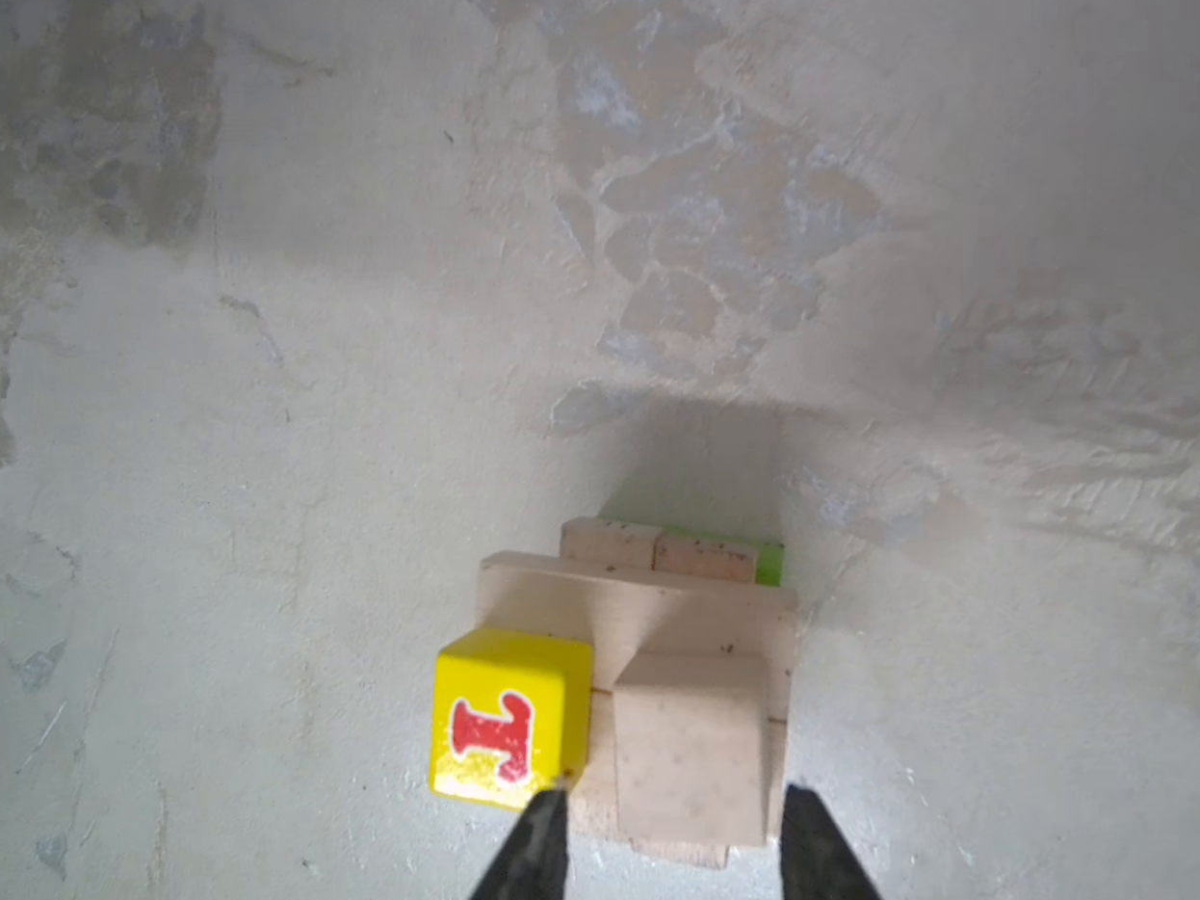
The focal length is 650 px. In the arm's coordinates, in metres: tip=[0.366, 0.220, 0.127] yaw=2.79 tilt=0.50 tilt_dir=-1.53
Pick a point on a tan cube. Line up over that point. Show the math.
Tan cube: at (691, 757)
Where the gripper would land: (703, 740)
Offset right in the image ≈ -0.002 m
Offset up in the image ≈ -0.004 m
Image right, in the arm's axes = (cos(yaw), sin(yaw)) = (cos(2.79), sin(2.79)) = (-0.939, 0.344)
Image up, in the arm's axes = (-sin(yaw), cos(yaw)) = (-0.344, -0.939)
Move = offset right * image right + offset up * image up = -0.002 * (-0.939, 0.344) + (-0.004) * (-0.344, -0.939) = (0.003, 0.003) m
Goal = tip + move = (0.366, 0.220) + (0.003, 0.003) = (0.369, 0.223) m
Distance to move = sqrt(0.003^2 + 0.003^2) = 0.004 m
Lined up already (within 0.02 m)? 0.004 < 0.02, so yes
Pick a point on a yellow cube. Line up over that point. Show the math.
Yellow cube: at (510, 728)
Where the gripper would land: (703, 740)
Offset right in the image ≈ -0.039 m
Offset up in the image ≈ -0.001 m
Image right, in the arm's axes = (cos(yaw), sin(yaw)) = (cos(2.79), sin(2.79)) = (-0.939, 0.344)
Image up, in the arm's axes = (-sin(yaw), cos(yaw)) = (-0.344, -0.939)
Move = offset right * image right + offset up * image up = -0.039 * (-0.939, 0.344) + (-0.001) * (-0.344, -0.939) = (0.037, -0.012) m
Goal = tip + move = (0.366, 0.220) + (0.037, -0.012) = (0.403, 0.208) m
Distance to move = sqrt(0.037^2 + (-0.012)^2) = 0.039 m
Lined up already (within 0.02 m)? 0.039 >= 0.02, so no
